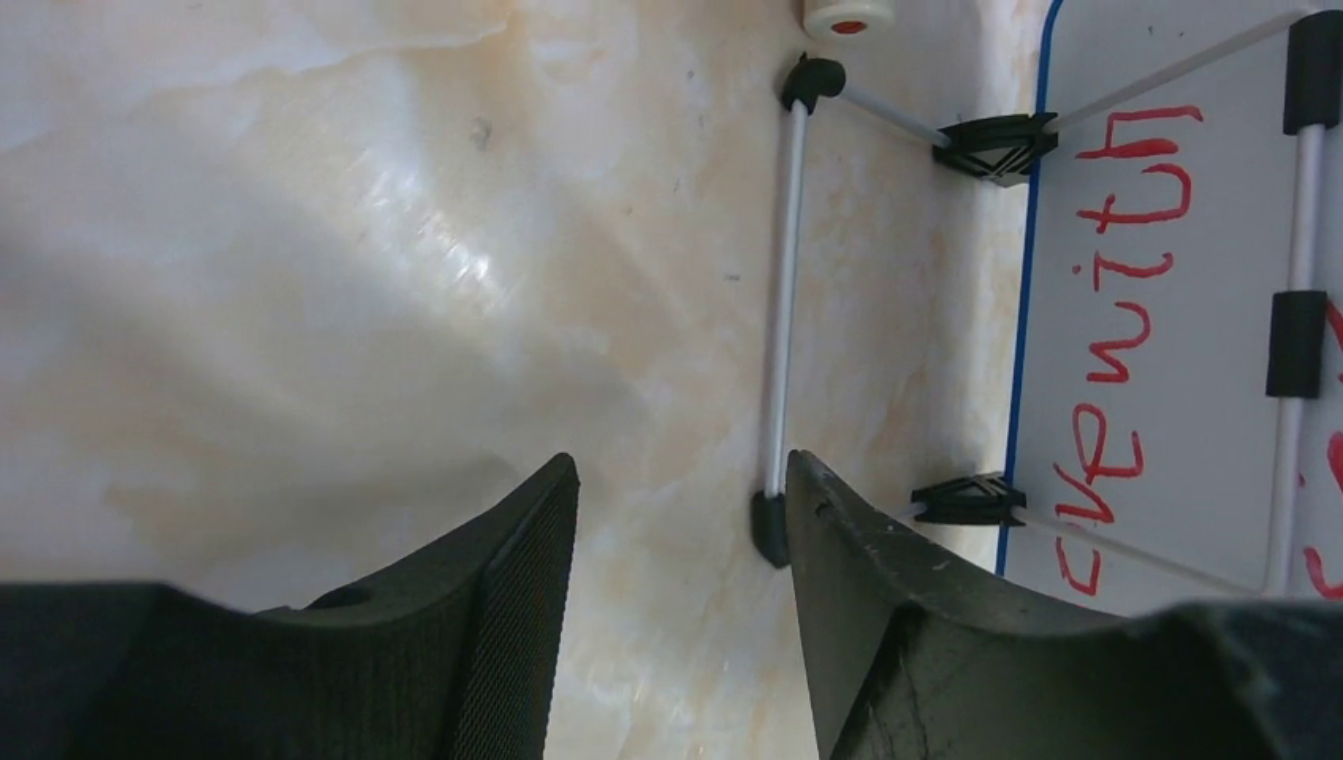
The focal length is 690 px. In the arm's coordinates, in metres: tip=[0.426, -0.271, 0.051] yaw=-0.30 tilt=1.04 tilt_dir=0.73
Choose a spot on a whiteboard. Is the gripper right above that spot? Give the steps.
Whiteboard: pixel (1153, 268)
Spot straight below the gripper: (598, 452)
Gap right in the picture ≈ 0.157 m
Gap up in the picture ≈ 0.053 m
Picture right, in the arm's axes = (cos(yaw), sin(yaw)) = (cos(-0.30), sin(-0.30)) = (0.955, -0.296)
Picture up, in the arm's axes = (-sin(yaw), cos(yaw)) = (0.296, 0.955)
Move = gap right · picture right + gap up · picture up = 0.157 · (0.955, -0.296) + 0.053 · (0.296, 0.955) = (0.166, 0.004) m
New position = tip + move = (0.426, -0.271) + (0.166, 0.004) = (0.592, -0.267) m
Distance to move = √(0.166² + 0.004²) = 0.166 m
Lined up (within 0.02 m)? 0.166 ≥ 0.02, so no
